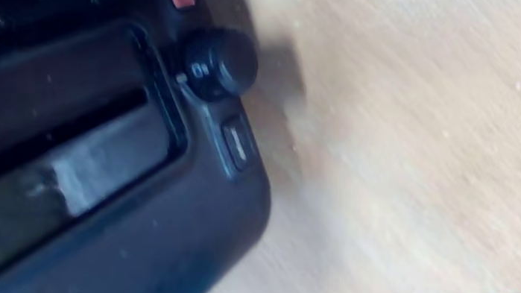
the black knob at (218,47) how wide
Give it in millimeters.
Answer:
I'd put it at 38mm.
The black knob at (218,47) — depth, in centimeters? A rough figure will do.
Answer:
About 27cm from the camera.
